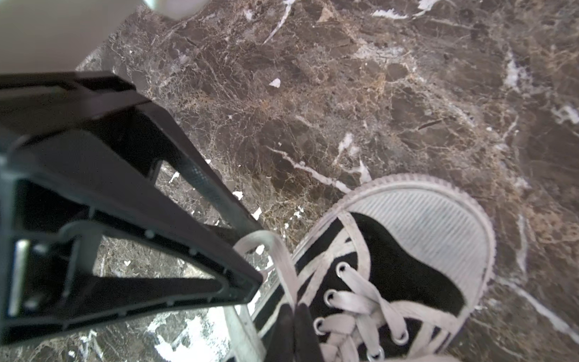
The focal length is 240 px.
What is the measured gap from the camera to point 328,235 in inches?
5.71

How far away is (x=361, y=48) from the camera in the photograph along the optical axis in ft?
0.67

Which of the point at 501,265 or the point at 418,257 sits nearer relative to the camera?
the point at 418,257

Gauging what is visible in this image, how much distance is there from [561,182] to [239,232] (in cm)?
20.5

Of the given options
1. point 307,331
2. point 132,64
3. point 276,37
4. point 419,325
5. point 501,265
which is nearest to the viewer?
point 307,331

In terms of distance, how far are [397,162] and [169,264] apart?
208 millimetres

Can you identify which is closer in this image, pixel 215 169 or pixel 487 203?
pixel 487 203

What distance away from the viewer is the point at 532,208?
151 mm

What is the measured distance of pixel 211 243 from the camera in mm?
85

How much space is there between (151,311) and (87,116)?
2.68 inches

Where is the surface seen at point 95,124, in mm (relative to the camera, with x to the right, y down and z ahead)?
(-66, -18, 82)

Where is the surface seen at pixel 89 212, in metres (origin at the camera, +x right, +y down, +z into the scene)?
(-0.054, 0.008, 0.065)

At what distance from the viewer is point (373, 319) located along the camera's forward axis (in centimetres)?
12.0

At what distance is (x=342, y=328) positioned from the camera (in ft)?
0.39

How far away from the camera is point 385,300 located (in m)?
0.12

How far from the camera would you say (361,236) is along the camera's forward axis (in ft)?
0.45

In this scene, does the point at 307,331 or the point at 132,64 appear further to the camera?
the point at 132,64

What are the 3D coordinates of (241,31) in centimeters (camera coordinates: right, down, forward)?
(-4.8, -14.1, 24.1)

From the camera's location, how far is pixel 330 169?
0.19 meters

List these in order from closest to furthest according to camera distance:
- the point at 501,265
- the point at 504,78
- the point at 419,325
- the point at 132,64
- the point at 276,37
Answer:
the point at 419,325
the point at 501,265
the point at 504,78
the point at 276,37
the point at 132,64

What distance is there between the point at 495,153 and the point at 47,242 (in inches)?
9.17

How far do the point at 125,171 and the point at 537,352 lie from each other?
0.753ft

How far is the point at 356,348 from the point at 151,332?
181mm
